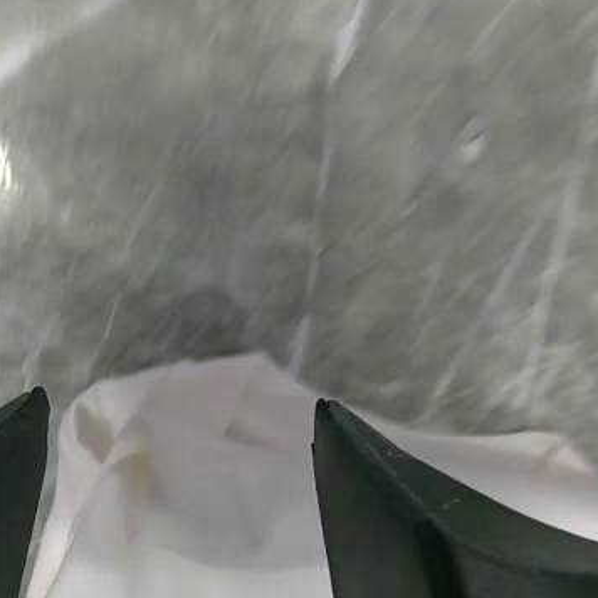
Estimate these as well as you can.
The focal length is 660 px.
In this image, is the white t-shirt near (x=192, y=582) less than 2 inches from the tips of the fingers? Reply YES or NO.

NO.

